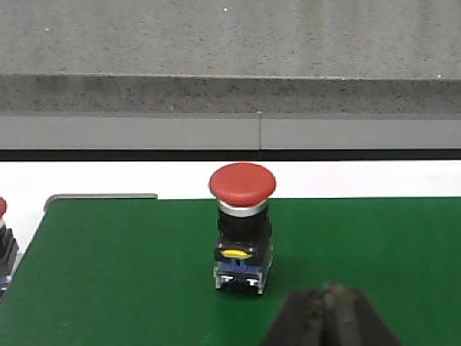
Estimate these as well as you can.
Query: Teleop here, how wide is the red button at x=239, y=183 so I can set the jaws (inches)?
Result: Around 1.5 inches
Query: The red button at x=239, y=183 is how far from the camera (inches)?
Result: Around 13.1 inches
